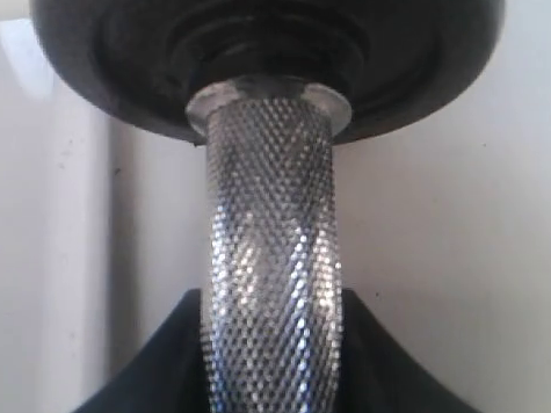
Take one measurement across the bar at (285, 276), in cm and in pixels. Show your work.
Actual size ≈ 2.1 cm
Edge pixels: (210, 276), (340, 276)
Size in pixels = 340 - 210 = 130 px
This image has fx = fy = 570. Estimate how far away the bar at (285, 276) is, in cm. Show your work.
Depth = focal length * actual size / size in pixels = 570 * 2.1 / 130 = 9.2 cm
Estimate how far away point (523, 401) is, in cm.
14.1
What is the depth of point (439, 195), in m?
0.164
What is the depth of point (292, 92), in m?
0.090
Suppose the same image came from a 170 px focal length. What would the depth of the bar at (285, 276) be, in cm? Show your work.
Depth = focal length * actual size / size in pixels = 170 * 2.1 / 130 = 2.7 cm
